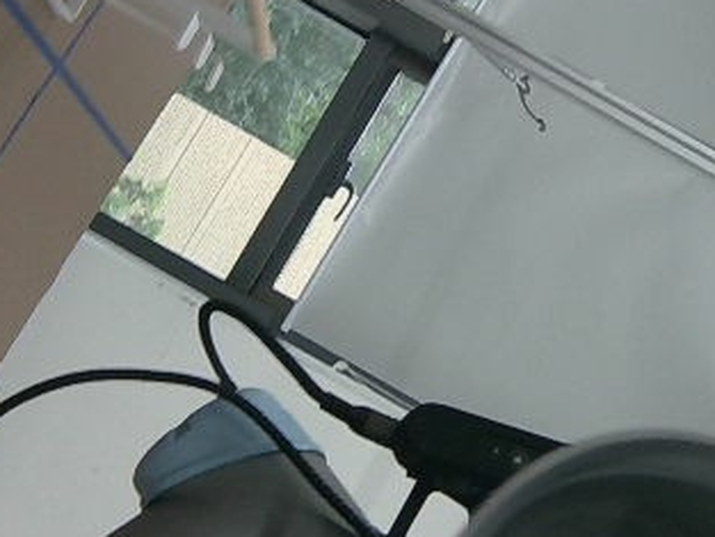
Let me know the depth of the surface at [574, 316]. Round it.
274 cm

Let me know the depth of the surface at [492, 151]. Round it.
277 cm

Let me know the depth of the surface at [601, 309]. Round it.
275 cm

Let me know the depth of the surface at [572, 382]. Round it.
273 cm

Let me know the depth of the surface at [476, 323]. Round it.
274 cm

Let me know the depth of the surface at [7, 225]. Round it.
111 cm

